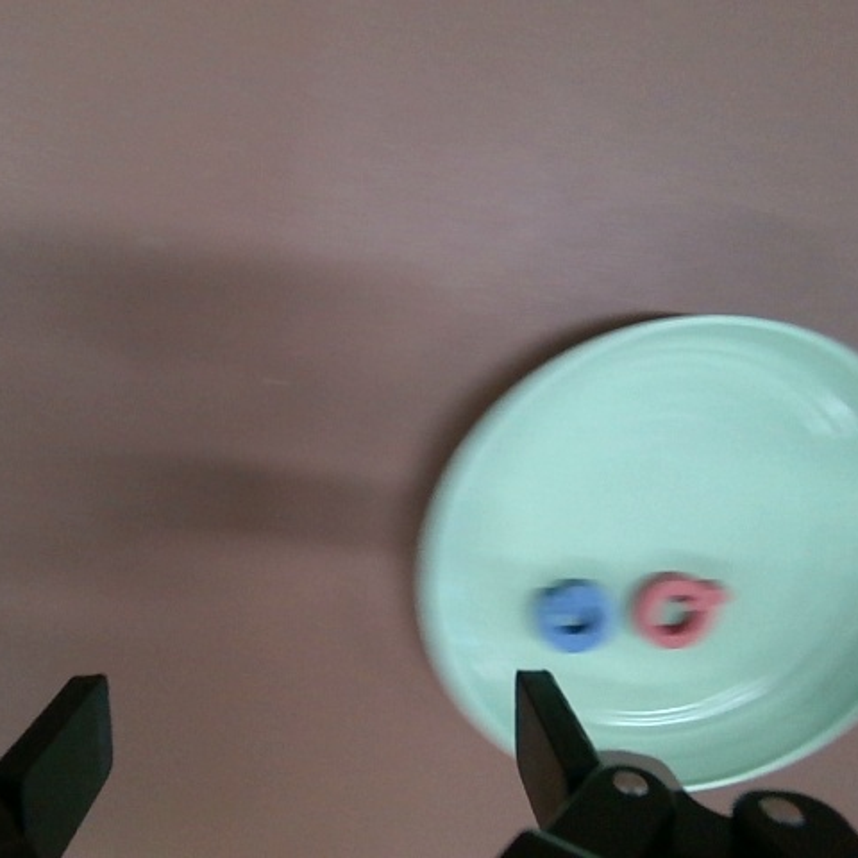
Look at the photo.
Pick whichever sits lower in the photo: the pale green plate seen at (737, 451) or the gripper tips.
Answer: the gripper tips
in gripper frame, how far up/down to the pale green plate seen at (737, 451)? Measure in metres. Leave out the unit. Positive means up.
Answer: +0.040
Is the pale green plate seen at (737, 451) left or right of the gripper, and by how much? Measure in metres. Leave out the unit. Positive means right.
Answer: +0.159
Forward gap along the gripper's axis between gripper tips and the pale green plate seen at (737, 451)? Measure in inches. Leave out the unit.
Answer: 4.2
